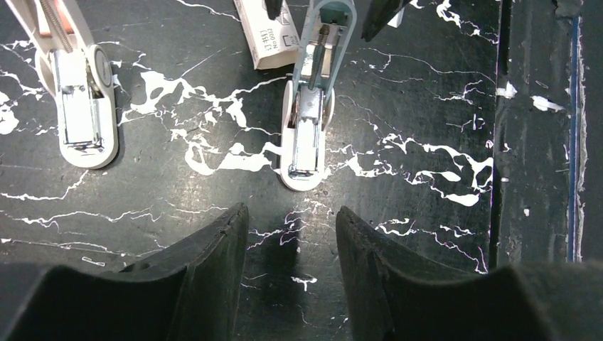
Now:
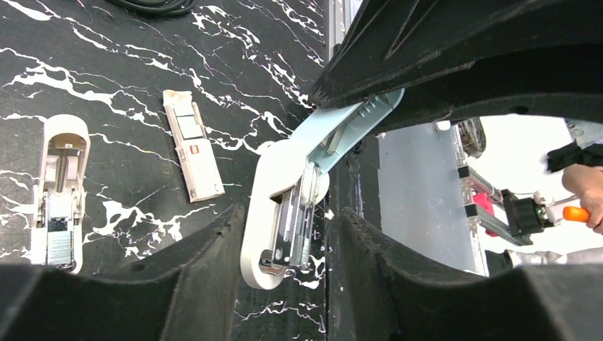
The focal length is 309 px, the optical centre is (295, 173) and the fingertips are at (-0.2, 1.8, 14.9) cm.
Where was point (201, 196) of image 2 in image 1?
[263, 55]
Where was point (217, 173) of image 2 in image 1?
[288, 19]
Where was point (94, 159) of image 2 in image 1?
[127, 20]
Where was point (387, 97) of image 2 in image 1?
out of view
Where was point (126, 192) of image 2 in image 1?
[169, 60]
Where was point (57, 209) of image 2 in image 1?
[68, 77]
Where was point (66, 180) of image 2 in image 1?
[67, 35]
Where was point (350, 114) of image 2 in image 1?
out of view
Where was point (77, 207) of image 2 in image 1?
[89, 75]
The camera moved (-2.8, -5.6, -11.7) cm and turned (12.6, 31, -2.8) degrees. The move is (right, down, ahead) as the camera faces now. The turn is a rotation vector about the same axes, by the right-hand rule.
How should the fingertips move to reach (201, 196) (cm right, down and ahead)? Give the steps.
In image 1: (263, 55)
Lens distortion: small
With the camera's turn undone = (263, 55) rotated by (-12.6, -31, 2.8) degrees = (78, 106)
Shift in x = 78 − 201 = -123 px
Pixels from centre = 78 − 295 = -217 px
Depth = (focal length × move right − pixels from centre × move ahead) / shift = (309 × (-2.8) − (-217) × (-11.7)) / (-123) = (-865.2 − 2538.9) / (-123) = -3404.1 / (-123) = 27.7 cm
Right of the camera = (x − centre x) × depth / focal length = (201 − 295) × 27.7 / 309 = -8.4 cm
Down from the camera = (y − centre y) × depth / focal length = (196 − 173) × 27.7 / 309 = 2.1 cm
From the fingertips = (right, down, depth) − fingertips = (-8.4, 2.1, 27.7) − (-0.2, 1.8, 14.9) = (-8.2, 0.3, 12.8) cm
If I closed now, would that point be between the fingertips? no
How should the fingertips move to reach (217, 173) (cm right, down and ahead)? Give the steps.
In image 1: (288, 19)
Lens distortion: small
With the camera's turn undone = (288, 19) rotated by (-12.6, -31, 2.8) degrees = (116, 76)
Shift in x = 116 − 217 = -101 px
Pixels from centre = 116 − 295 = -179 px
Depth = (focal length × move right − pixels from centre × move ahead) / shift = (309 × (-2.8) − (-179) × (-11.7)) / (-101) = (-865.2 − 2094.3) / (-101) = -2959.5 / (-101) = 29.3 cm
Right of the camera = (x − centre x) × depth / focal length = (217 − 295) × 29.3 / 309 = -7.4 cm
Down from the camera = (y − centre y) × depth / focal length = (173 − 173) × 29.3 / 309 = 0.0 cm
From the fingertips = (right, down, depth) − fingertips = (-7.4, 0.0, 29.3) − (-0.2, 1.8, 14.9) = (-7.2, -1.8, 14.4) cm
If I closed now, would that point be between the fingertips? no
